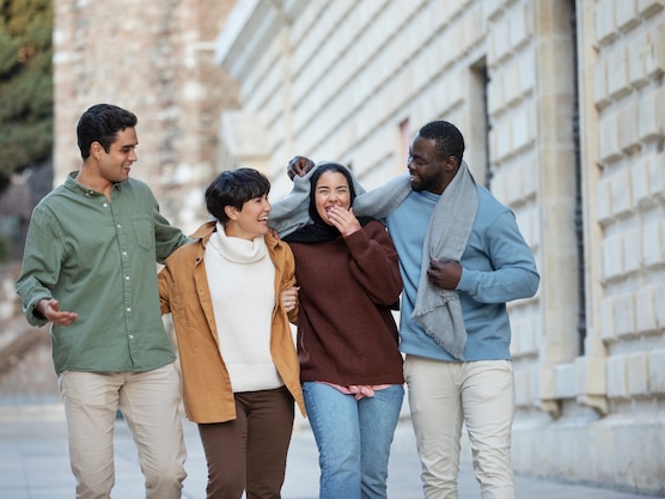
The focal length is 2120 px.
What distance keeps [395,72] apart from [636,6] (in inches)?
330

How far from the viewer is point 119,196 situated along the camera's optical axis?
8.81 meters

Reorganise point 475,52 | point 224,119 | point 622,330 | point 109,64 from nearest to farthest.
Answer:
point 622,330 → point 475,52 → point 224,119 → point 109,64

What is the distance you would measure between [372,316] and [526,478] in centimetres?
710

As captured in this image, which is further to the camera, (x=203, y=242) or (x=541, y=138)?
(x=541, y=138)

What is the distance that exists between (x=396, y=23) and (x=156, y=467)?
13.0m

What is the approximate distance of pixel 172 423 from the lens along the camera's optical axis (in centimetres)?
862

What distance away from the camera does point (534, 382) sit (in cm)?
1578

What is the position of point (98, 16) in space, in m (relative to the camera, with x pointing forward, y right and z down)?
(44.57, -4.91, -4.90)

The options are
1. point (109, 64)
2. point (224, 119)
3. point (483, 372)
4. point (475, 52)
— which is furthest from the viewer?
point (109, 64)

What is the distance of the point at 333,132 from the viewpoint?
25.6 m

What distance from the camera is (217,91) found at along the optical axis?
1619 inches

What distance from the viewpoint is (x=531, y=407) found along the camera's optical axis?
16.0 m

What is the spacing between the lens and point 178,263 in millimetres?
8741

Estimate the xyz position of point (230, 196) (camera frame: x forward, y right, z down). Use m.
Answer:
(8.68, -0.42, -0.22)

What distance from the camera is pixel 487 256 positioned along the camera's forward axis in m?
8.67

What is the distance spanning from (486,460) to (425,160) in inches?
48.4

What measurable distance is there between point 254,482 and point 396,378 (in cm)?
72

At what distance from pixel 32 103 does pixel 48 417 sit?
34702 millimetres

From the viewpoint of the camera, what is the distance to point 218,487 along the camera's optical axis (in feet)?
27.6

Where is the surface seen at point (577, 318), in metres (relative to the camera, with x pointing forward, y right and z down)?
(15.33, 1.77, 0.50)

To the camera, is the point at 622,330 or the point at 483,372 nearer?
the point at 483,372

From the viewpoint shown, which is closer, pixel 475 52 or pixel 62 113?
pixel 475 52
